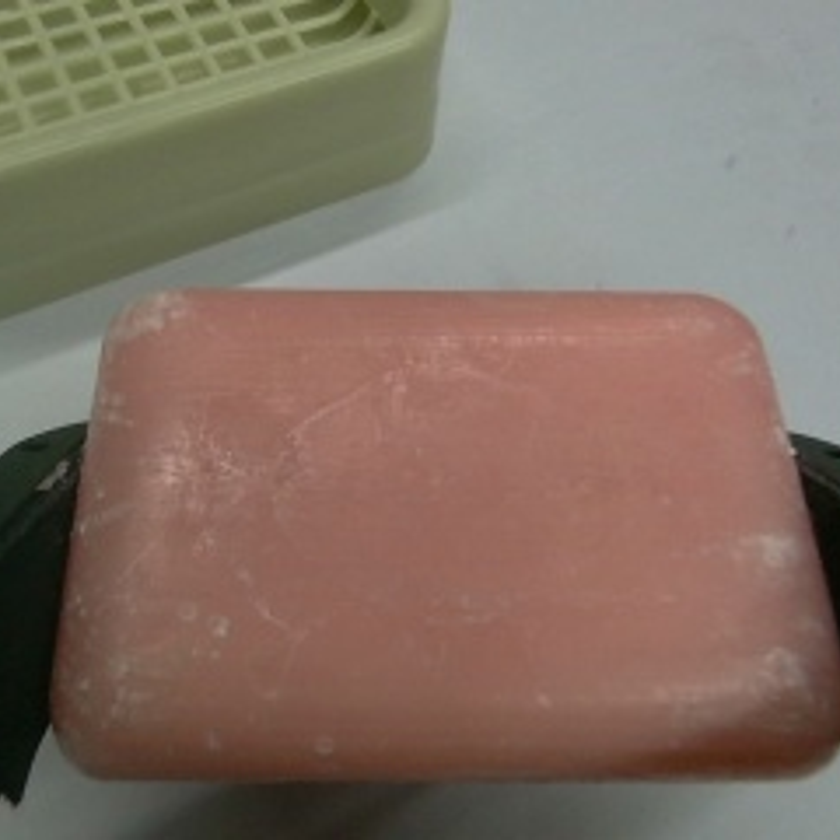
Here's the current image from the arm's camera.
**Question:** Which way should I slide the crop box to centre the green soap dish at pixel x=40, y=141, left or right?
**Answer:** left

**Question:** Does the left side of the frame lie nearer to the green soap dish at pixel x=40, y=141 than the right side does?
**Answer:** yes

